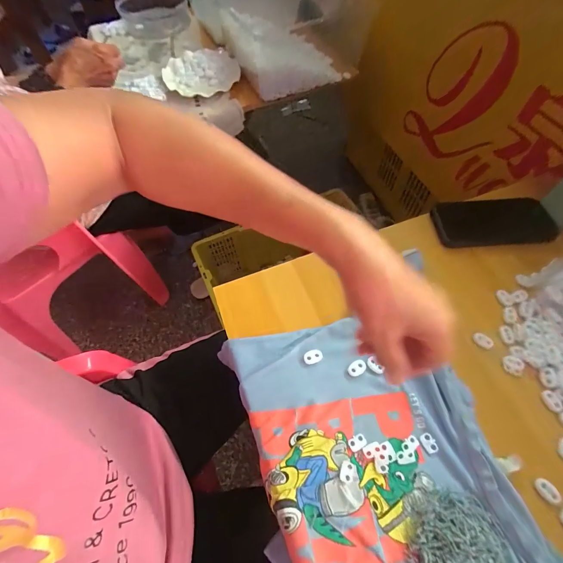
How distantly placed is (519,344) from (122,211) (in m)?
0.782

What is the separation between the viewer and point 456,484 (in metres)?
0.300

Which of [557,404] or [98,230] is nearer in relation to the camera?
[557,404]

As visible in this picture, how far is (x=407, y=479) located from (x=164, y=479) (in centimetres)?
26.6

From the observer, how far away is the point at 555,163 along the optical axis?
501 millimetres

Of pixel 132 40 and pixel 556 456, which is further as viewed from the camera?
pixel 132 40

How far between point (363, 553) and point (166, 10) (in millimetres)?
1298

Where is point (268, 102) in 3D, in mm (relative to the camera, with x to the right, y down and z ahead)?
(-31, -427, 718)

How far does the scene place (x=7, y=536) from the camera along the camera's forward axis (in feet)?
0.524

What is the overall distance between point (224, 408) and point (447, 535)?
1.067 ft

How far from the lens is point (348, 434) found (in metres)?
0.327

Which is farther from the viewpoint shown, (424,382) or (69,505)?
(424,382)

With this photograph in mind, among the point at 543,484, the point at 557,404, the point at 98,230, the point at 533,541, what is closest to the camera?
the point at 533,541

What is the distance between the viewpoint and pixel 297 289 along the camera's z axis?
1.508 feet

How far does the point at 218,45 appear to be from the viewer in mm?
833

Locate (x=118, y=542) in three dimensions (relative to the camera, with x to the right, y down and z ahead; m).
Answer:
(-0.120, 0.191, 0.221)

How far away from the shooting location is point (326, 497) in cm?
30.1

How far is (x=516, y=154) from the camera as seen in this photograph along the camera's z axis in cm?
55.5

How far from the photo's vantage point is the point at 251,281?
44.2cm

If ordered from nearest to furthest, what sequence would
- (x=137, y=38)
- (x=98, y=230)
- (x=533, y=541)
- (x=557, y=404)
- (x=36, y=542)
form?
(x=36, y=542), (x=533, y=541), (x=557, y=404), (x=98, y=230), (x=137, y=38)

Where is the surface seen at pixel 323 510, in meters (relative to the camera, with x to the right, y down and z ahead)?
(0.041, 0.225, 0.296)

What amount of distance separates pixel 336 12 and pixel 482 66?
0.740m

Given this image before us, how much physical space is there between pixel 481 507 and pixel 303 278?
1.042ft
